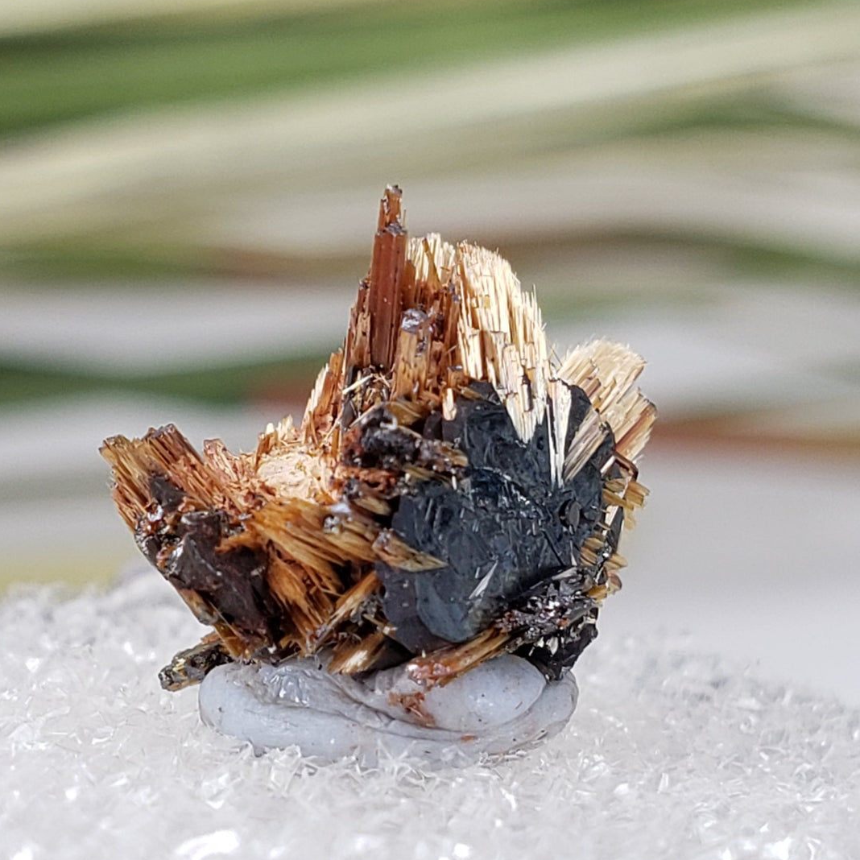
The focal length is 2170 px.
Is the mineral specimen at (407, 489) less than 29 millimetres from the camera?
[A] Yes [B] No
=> B
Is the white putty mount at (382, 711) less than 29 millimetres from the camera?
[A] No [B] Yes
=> A
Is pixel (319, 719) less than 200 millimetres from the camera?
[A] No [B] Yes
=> B
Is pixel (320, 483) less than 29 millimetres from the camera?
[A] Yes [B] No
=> B
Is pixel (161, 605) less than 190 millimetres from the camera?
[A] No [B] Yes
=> B
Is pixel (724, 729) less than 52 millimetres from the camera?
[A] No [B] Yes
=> A
